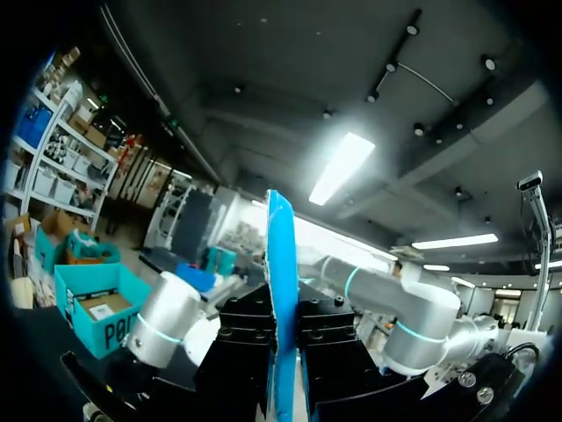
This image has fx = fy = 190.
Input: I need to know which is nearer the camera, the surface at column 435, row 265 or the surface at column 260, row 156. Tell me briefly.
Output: Going with the surface at column 260, row 156.
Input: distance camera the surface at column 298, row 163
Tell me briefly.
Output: I'd say 3.30 m.
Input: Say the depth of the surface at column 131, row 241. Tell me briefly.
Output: It's 2.89 m away.
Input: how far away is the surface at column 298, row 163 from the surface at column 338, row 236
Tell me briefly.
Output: Roughly 2.31 m.
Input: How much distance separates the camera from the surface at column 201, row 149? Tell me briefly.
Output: 3.32 m, roughly.
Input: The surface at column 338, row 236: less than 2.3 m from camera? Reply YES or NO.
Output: NO
